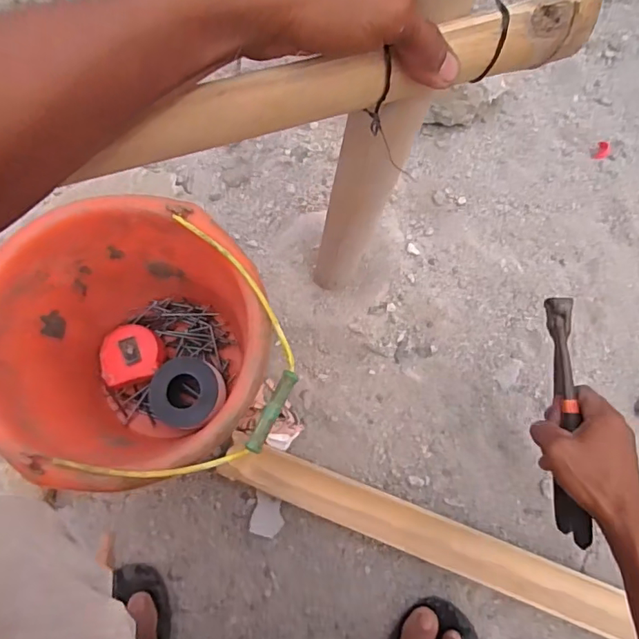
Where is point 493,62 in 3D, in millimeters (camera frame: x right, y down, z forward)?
(99, -146, 285)

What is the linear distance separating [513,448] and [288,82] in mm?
507

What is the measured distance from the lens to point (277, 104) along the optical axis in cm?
26.0

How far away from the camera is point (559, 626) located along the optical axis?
556 millimetres

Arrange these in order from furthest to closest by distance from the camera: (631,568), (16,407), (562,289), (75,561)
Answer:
1. (562,289)
2. (16,407)
3. (631,568)
4. (75,561)

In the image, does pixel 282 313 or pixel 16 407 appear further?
pixel 282 313

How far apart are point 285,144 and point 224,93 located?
49.7cm

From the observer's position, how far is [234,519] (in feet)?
2.024

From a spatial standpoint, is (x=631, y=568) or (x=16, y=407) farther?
(x=16, y=407)

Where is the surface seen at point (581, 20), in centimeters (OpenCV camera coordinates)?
(14.5, -16.6, 27.8)

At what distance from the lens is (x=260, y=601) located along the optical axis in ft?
1.937

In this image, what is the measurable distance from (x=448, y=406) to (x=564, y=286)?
216 mm

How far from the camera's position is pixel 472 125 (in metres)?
0.706

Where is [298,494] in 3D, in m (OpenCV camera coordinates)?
(-0.025, 0.209, 0.601)

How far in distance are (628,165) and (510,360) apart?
32.6 centimetres

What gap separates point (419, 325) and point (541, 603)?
13.29 inches

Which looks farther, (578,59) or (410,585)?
(578,59)

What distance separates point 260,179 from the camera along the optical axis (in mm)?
716

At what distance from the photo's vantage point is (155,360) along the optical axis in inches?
24.44

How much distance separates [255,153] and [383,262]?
0.248 metres

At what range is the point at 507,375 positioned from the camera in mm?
626

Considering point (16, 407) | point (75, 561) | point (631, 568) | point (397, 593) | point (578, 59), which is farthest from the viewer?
point (578, 59)

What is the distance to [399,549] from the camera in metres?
0.579
